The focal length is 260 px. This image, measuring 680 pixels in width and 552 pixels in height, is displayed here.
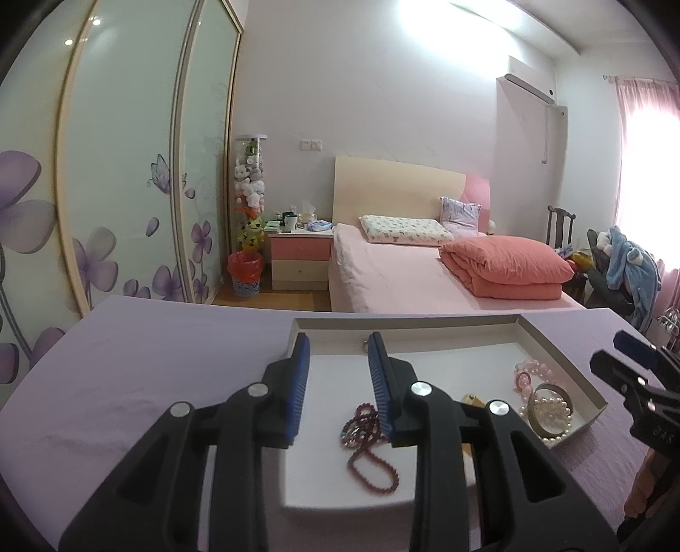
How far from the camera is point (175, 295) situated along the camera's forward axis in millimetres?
1231

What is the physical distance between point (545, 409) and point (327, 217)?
207.7cm

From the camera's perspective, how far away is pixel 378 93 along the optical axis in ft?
5.750

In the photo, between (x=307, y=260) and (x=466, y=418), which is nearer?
(x=466, y=418)

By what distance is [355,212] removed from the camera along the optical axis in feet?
6.775

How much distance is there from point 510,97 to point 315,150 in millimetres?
2135

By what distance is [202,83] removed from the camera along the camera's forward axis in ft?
3.638

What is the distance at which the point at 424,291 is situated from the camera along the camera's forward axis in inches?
45.18

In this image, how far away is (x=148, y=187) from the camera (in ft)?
2.924

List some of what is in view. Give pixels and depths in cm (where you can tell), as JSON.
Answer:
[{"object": "small metal ring", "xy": [366, 347]}, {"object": "lilac cloth-covered tabletop", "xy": [149, 361], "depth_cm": 22.8}]

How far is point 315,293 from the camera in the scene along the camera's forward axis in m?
1.978

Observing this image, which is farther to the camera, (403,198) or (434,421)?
(403,198)

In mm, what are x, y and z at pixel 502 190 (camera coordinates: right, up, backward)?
(1641, 879, -2155)

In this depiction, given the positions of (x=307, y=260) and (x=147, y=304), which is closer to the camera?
(x=147, y=304)

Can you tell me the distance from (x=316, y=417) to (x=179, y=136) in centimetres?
140.7

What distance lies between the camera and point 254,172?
1749mm

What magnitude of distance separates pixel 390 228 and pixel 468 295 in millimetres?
803

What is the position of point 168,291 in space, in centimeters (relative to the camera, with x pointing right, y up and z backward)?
(-89.2, -7.0, -116.0)
